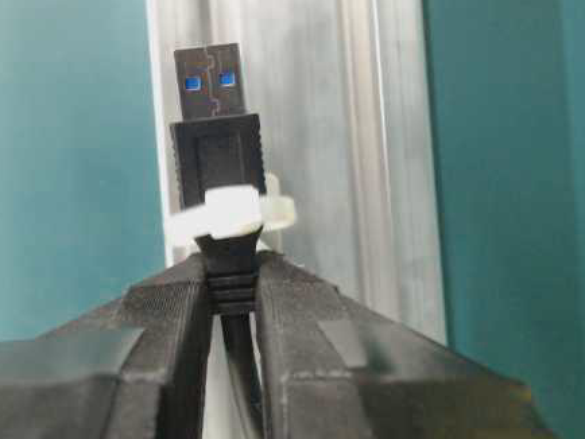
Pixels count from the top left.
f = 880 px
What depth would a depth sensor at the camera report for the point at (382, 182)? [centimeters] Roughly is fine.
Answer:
about 20 cm
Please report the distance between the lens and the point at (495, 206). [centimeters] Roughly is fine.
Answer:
about 22 cm
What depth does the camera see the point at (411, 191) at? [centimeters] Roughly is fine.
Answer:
about 20 cm
